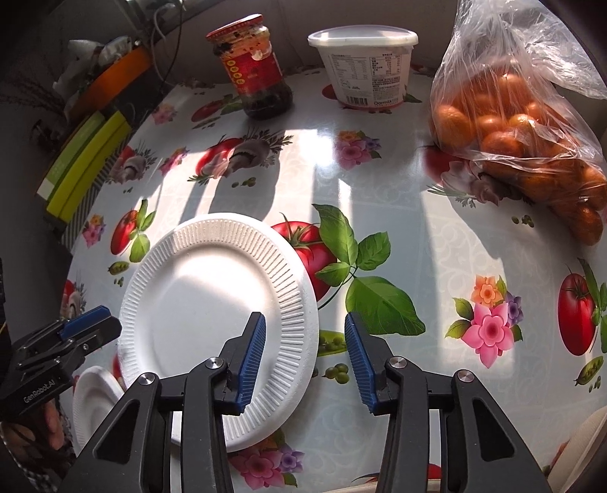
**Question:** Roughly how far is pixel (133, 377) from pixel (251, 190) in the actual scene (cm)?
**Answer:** 19.2 centimetres

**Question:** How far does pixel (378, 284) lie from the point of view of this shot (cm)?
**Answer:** 13.7 centimetres

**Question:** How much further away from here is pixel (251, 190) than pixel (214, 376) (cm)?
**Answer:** 13.0 centimetres

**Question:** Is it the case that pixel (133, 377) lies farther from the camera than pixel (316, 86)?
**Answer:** no

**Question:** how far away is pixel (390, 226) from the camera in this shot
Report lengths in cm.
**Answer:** 15.1 centimetres

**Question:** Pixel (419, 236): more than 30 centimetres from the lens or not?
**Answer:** no

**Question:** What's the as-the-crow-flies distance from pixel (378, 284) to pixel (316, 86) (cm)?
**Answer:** 29.3 centimetres

